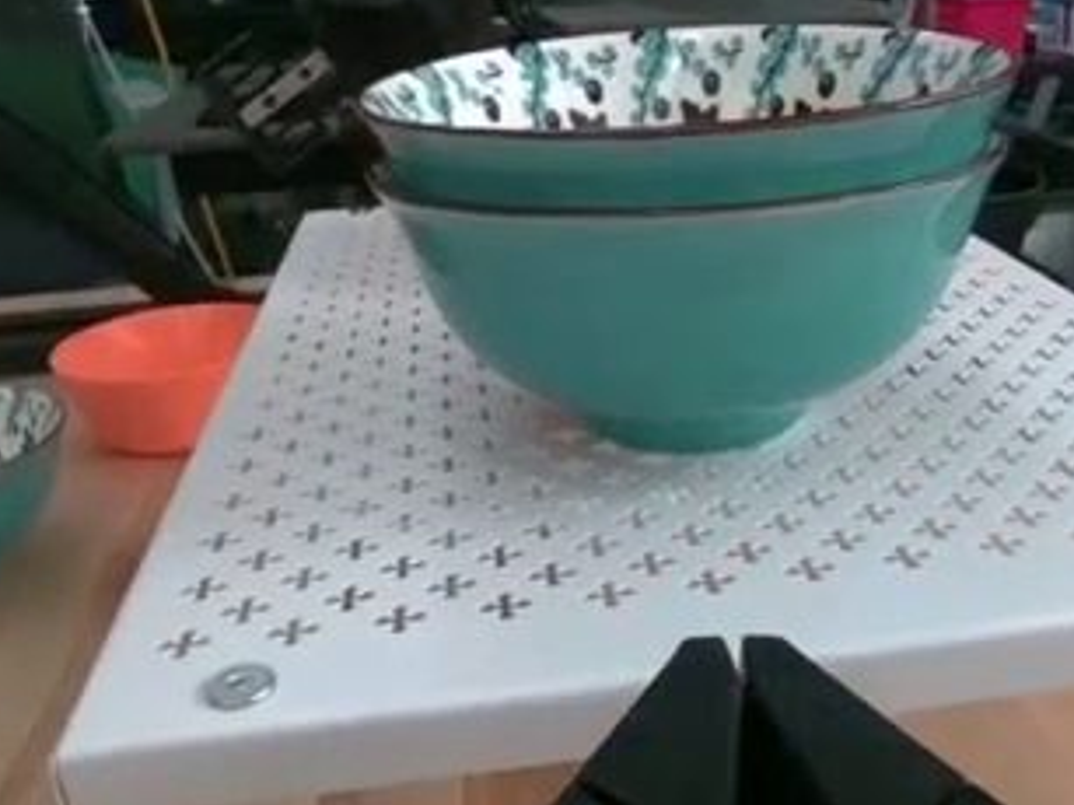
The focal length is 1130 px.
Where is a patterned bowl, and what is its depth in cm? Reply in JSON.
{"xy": [680, 316], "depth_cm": 17.5}
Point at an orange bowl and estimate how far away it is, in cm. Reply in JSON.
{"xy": [152, 344], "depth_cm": 63.4}
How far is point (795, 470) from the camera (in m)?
0.214
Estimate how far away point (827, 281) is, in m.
0.170
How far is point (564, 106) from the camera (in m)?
0.257
